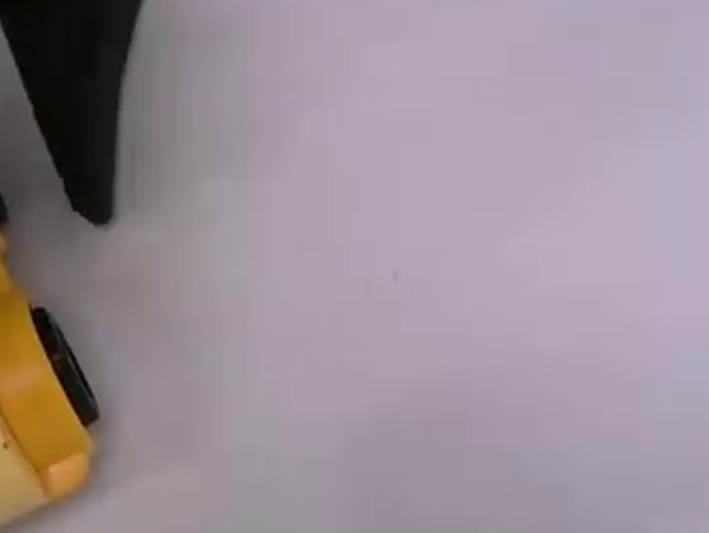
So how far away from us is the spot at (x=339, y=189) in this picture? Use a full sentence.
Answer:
The spot at (x=339, y=189) is at a depth of 198 mm.
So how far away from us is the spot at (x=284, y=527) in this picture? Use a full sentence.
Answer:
The spot at (x=284, y=527) is at a depth of 176 mm.
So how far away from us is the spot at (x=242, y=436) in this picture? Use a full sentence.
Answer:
The spot at (x=242, y=436) is at a depth of 179 mm.
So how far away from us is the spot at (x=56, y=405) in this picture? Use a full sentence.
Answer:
The spot at (x=56, y=405) is at a depth of 146 mm.
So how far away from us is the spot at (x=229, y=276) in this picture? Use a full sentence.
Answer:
The spot at (x=229, y=276) is at a depth of 188 mm.
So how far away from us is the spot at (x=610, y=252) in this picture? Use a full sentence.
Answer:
The spot at (x=610, y=252) is at a depth of 206 mm.
